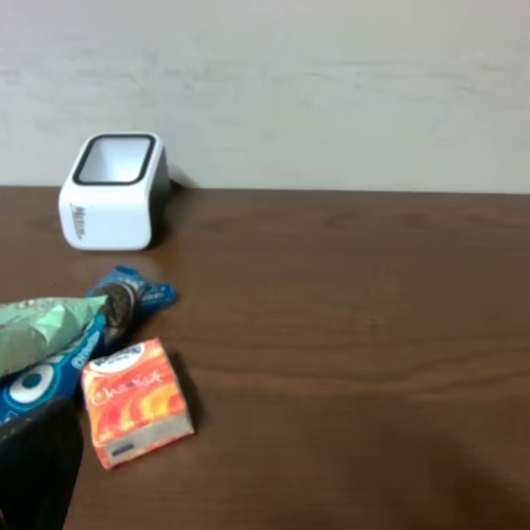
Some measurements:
In a per-half count of items, which half's total, right or left, does the packet @ (139, 418) add to? -> Left.
Coming at the packet @ (139, 418) from the side nearest the gripper: is that from the left or right in the image? -> Right.
